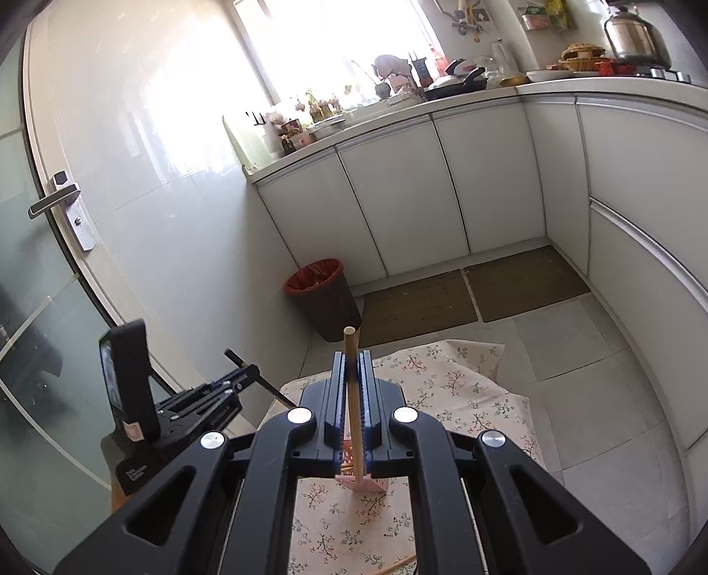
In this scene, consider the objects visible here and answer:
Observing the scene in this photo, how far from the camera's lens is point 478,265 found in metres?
1.27

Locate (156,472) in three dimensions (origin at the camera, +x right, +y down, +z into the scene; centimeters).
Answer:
(-12.9, 12.0, 11.8)

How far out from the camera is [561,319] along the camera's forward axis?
81.0 cm

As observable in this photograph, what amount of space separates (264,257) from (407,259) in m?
0.64

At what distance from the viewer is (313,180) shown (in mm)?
1121

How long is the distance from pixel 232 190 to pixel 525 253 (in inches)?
53.45

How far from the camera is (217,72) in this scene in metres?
0.98

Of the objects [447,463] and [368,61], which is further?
[368,61]

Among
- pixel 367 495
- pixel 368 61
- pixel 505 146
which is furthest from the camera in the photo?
pixel 368 61

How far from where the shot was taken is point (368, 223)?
1207 millimetres

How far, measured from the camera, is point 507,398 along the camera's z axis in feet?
1.49

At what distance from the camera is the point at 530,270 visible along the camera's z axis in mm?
1083

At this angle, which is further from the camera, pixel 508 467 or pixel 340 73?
pixel 340 73

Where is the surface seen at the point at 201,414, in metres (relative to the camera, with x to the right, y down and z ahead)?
(-0.112, 0.092, 0.168)

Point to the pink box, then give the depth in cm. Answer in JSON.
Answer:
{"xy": [376, 486], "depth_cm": 38.1}

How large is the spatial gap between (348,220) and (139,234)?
0.85 meters

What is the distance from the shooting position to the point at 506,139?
2.946ft

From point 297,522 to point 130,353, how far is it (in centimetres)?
47.5
